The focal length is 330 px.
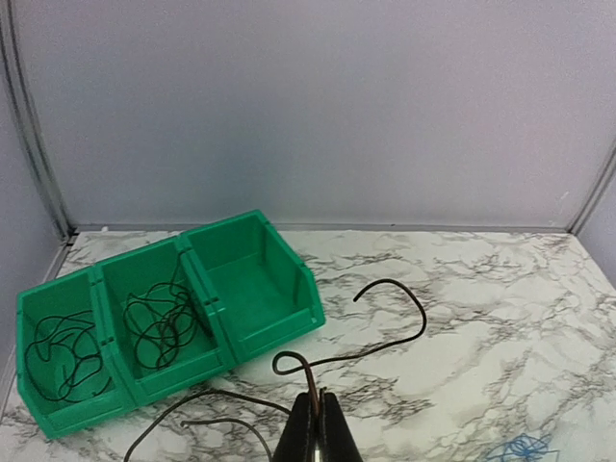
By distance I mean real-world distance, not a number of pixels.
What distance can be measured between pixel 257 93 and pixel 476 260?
463 mm

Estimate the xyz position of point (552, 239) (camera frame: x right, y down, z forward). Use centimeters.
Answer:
(55.8, 0.3, 61.8)

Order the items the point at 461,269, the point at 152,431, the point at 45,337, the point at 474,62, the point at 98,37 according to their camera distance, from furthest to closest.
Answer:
the point at 461,269
the point at 474,62
the point at 98,37
the point at 45,337
the point at 152,431

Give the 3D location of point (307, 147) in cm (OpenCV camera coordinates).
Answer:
(-1.0, -13.9, 49.1)

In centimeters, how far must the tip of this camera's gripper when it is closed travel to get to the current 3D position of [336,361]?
30.3

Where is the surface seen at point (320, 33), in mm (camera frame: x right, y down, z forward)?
(8, -272, 374)

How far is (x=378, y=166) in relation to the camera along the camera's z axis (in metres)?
0.53

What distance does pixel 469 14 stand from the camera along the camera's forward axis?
357 millimetres

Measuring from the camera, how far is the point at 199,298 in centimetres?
33.5

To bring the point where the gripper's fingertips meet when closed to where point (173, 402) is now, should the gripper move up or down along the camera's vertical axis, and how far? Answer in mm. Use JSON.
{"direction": "down", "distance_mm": 133}

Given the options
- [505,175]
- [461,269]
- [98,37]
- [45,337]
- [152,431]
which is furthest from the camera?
[505,175]

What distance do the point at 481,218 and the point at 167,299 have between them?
61.1 centimetres

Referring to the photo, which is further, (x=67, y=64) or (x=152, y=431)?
(x=67, y=64)

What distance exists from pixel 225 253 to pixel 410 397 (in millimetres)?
318

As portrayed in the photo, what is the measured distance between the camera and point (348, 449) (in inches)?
2.42

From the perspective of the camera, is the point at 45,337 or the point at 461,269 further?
the point at 461,269

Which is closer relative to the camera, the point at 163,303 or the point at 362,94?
the point at 163,303

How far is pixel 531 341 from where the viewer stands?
1.342 feet

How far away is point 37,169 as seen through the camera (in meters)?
0.42

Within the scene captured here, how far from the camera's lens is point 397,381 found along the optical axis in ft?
1.19

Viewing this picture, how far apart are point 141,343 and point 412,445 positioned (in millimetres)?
345

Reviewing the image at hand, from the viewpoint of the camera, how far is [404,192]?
564mm

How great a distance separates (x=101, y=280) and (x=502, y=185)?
0.70 m

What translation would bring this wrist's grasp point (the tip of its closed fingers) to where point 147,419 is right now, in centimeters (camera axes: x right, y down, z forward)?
(-18.6, 14.8, 19.7)

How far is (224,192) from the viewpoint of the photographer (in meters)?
0.53

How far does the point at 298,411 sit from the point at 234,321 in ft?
1.13

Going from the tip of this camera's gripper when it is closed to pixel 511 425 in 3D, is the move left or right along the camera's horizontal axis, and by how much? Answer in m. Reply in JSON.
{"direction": "right", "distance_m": 0.248}
